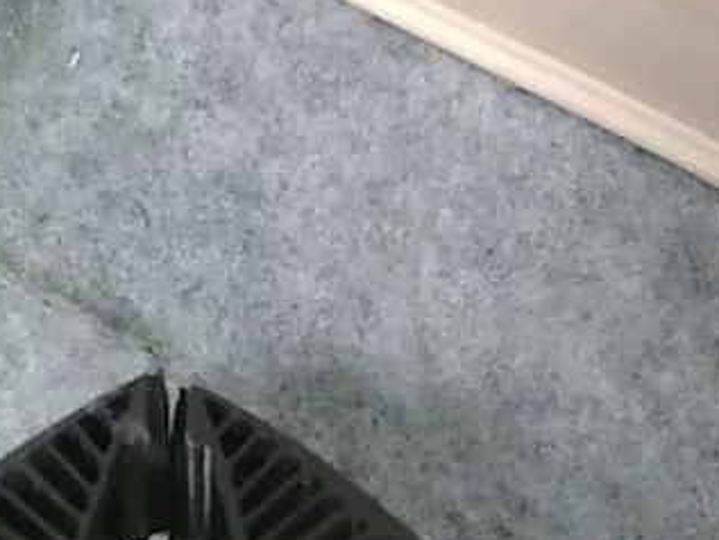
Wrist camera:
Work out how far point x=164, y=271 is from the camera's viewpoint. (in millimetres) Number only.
157

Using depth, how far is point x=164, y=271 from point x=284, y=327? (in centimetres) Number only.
2.1

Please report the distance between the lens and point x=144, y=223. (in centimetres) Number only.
15.8

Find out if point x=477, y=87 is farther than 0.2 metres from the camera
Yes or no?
No

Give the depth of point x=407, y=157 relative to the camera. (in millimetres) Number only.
169

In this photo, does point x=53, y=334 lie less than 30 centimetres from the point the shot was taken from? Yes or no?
Yes

